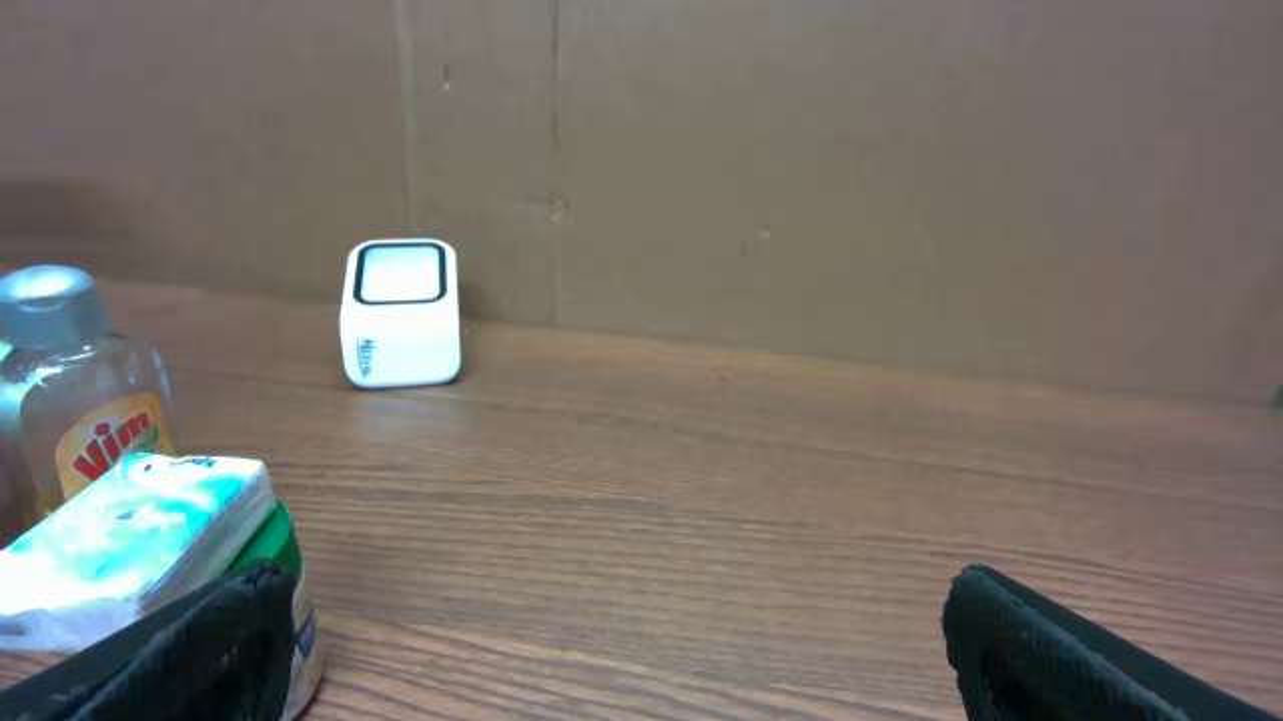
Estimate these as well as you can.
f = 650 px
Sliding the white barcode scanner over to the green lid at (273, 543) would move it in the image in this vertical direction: down.
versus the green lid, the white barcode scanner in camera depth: farther
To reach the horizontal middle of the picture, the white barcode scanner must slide right.
